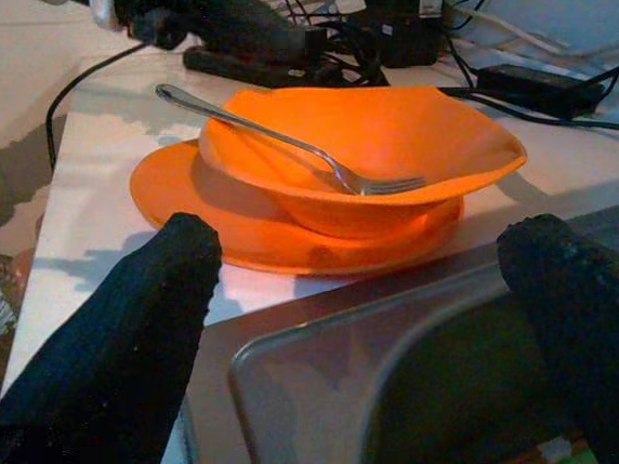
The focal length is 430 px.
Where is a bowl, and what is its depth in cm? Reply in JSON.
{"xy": [384, 131], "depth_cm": 33.5}
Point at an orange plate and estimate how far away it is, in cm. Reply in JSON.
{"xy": [172, 182], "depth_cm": 30.9}
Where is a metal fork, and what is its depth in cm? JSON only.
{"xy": [359, 185], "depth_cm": 29.5}
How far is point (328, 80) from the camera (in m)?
0.542
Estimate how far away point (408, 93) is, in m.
0.336
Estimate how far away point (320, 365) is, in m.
0.188
